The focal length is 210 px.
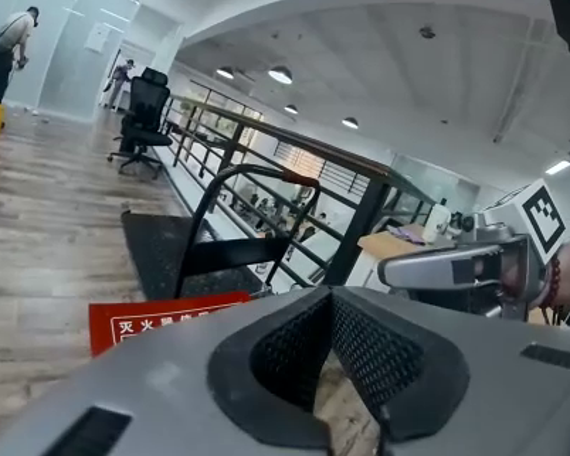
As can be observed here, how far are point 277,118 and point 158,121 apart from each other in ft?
13.67

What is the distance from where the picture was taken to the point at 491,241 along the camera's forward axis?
0.461ft

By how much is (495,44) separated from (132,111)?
4866 millimetres

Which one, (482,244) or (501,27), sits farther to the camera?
(501,27)

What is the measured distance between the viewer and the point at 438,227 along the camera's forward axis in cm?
85.9

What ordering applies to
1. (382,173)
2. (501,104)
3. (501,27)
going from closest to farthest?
(382,173) → (501,27) → (501,104)

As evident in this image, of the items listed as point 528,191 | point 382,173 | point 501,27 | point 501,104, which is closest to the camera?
point 528,191

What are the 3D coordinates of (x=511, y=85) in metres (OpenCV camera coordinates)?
(3.674, -2.209, 1.809)

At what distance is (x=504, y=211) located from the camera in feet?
0.45

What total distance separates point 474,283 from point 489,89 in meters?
4.72

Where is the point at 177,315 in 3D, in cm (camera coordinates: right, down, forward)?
(-22.0, 18.1, 43.2)

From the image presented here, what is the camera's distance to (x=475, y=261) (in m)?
0.14

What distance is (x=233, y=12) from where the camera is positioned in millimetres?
1945

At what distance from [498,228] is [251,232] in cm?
153.6

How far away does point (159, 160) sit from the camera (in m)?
2.62

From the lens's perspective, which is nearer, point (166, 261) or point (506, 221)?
point (506, 221)

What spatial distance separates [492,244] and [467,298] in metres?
0.05

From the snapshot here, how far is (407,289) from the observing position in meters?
0.16

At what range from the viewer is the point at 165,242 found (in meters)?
1.21

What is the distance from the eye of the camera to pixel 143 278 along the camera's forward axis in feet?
3.07

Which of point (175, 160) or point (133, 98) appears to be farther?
point (175, 160)

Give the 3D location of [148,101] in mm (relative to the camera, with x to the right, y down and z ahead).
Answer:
(-1742, -1438, 2192)

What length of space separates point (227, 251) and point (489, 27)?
12.319 feet
